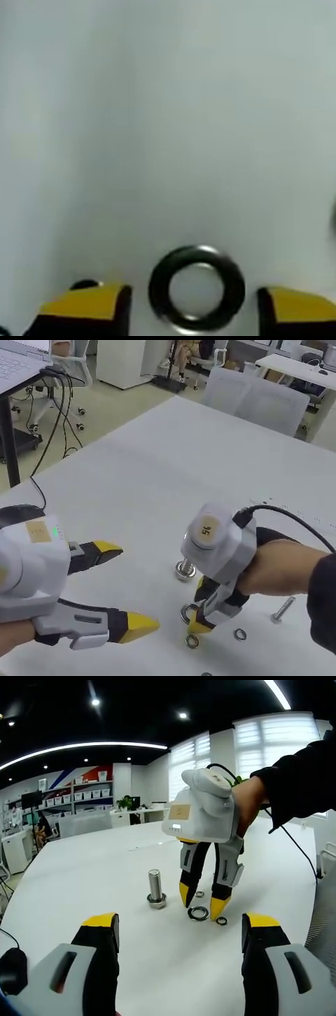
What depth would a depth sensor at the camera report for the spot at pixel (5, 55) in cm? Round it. 14
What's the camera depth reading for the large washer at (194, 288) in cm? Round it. 13
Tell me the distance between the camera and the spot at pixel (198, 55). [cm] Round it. 14
